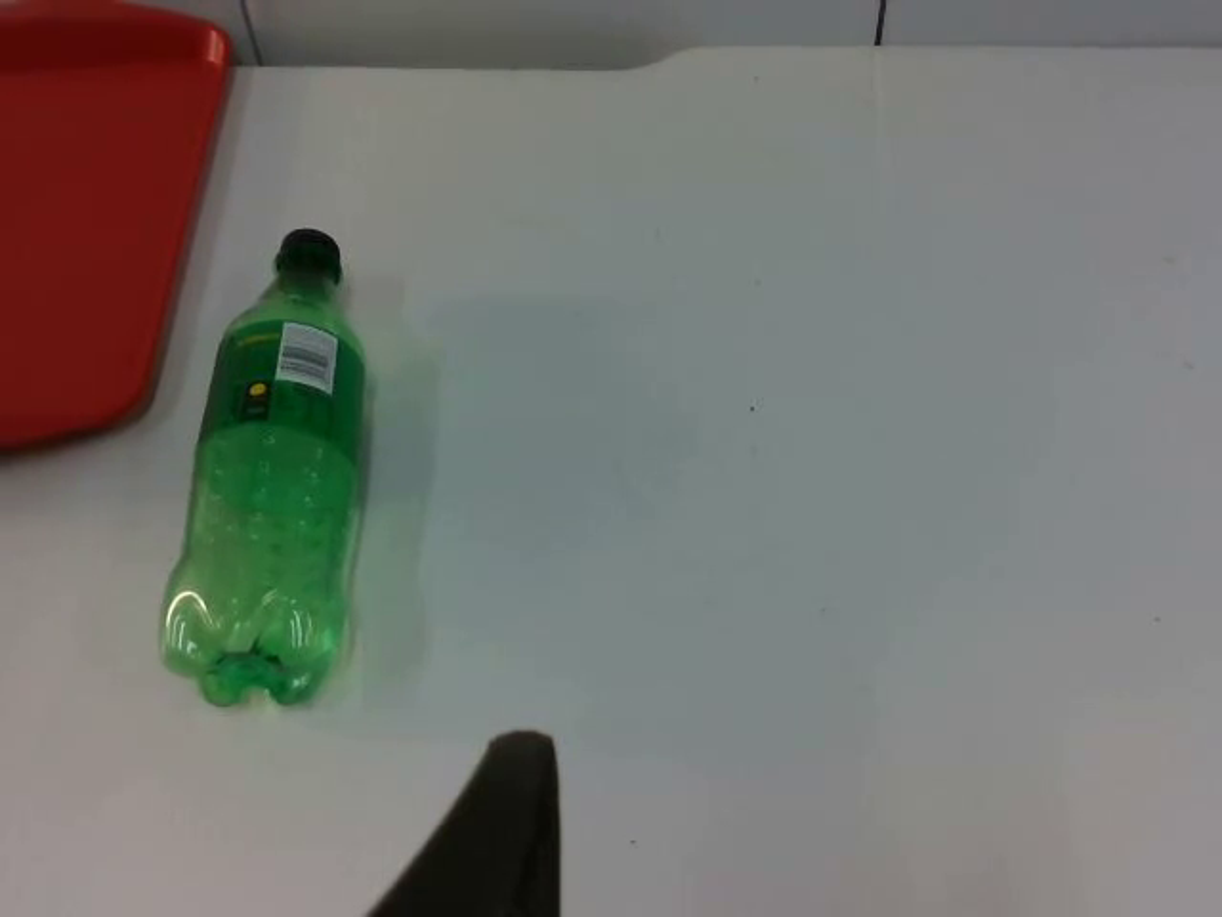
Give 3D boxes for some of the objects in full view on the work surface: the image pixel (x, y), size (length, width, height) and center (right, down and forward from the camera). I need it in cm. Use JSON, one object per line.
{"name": "green plastic bottle", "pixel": [256, 597], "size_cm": [23.9, 6.0, 5.9], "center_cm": [-13.4, -1.0, 49.4]}

